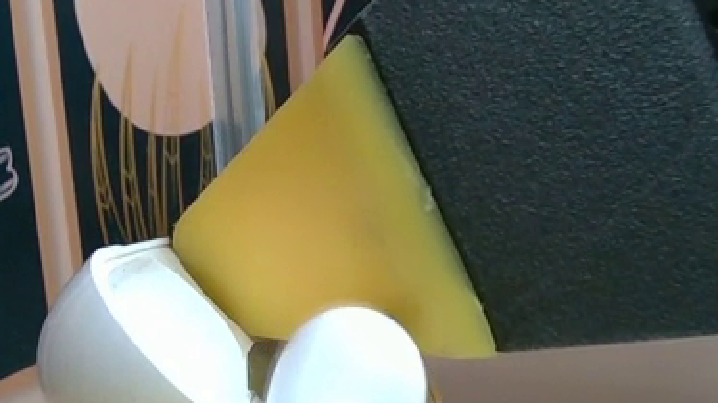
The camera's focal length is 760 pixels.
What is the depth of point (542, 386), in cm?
73.8
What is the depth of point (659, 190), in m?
0.07
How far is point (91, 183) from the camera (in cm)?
65.2
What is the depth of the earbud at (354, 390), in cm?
7.1
